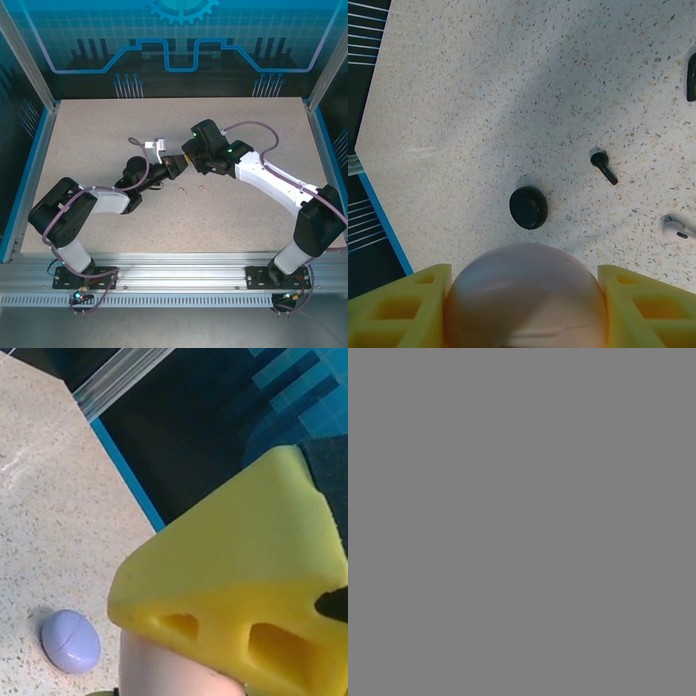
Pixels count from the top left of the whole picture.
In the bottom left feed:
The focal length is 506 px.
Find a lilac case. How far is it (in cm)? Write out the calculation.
Pixel: (70, 641)
Opposite edges: (46, 617), (94, 665)
Span in pixels = √((94 − 46)² + (665 − 617)²) = 68 px
Actual span ≈ 5.0 cm
Distance = focal length × actual span ÷ span in pixels = 506 × 5.0 ÷ 68 = 37.2 cm
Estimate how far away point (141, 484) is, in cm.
76.6
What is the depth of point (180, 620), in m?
0.073
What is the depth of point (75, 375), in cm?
73.8
